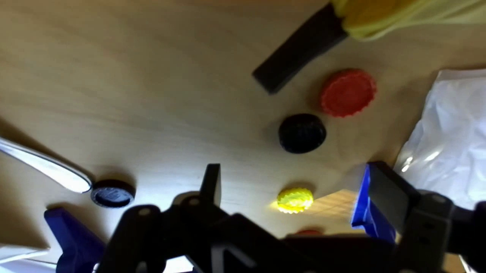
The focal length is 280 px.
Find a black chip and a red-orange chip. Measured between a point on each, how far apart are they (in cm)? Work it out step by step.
Black chip: at (302, 134), depth ≈ 18.1 cm
Red-orange chip: at (348, 92), depth ≈ 16.3 cm
Offset across the image ≈ 3.3 cm
Depth offset = 18.1 - 16.3 = 1.8 cm
Distance = √(offset across the image² + depth offset²) = √(3.3² + 1.8²) = 3.8 cm
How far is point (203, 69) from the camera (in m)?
0.150
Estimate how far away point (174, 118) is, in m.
0.172
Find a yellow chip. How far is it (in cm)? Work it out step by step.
Location: (295, 200)
Edge pixels: (275, 202), (313, 199)
Size in the image = √((313 - 275)² + (202 - 199)²) = 38 px
Physical size ≈ 3.3 cm
Distance = focal length · physical size / size in the image = 280 · 3.3 / 38 = 24.3 cm
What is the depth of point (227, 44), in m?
0.141
